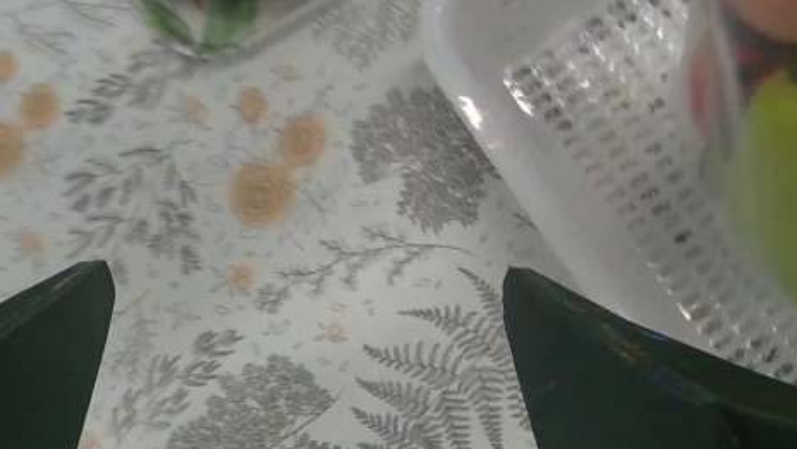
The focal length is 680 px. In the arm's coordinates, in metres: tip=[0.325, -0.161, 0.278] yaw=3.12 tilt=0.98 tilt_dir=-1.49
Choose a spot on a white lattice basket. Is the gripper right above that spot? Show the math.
White lattice basket: at (555, 24)
Where the gripper would land: (373, 270)
Offset right in the picture: about 0.106 m
Offset up in the picture: about 0.140 m
Picture right, in the arm's axes = (cos(yaw), sin(yaw)) = (cos(3.12), sin(3.12)) = (-1.000, 0.022)
Picture up, in the arm's axes = (-sin(yaw), cos(yaw)) = (-0.022, -1.000)
Move = offset right * picture right + offset up * picture up = 0.106 * (-1.000, 0.022) + 0.140 * (-0.022, -1.000) = (-0.109, -0.138) m
Goal = tip + move = (0.325, -0.161) + (-0.109, -0.138) = (0.216, -0.299) m
Length of the move = sqrt((-0.109)^2 + (-0.138)^2) = 0.176 m
Lined up (within 0.02 m)? 0.176 >= 0.02, so no
